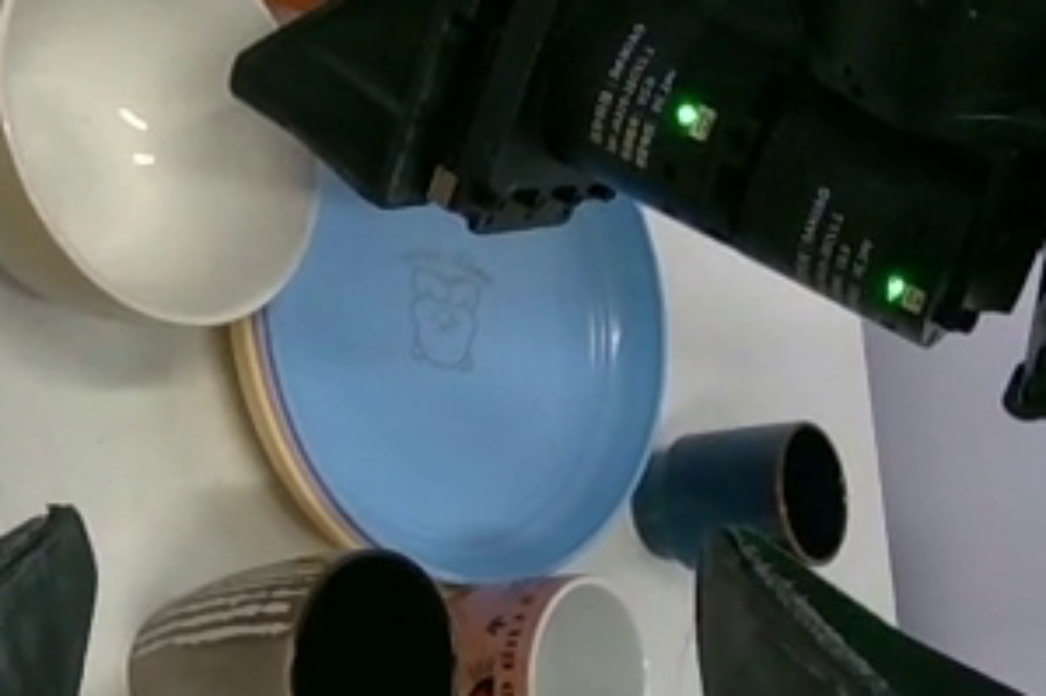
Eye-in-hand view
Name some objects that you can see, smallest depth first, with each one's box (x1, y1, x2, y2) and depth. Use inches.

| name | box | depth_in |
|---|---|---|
| beige plate | [227, 318, 367, 549] | 17.3 |
| blue plate | [259, 175, 665, 581] | 20.5 |
| dark blue cup | [633, 423, 850, 567] | 23.7 |

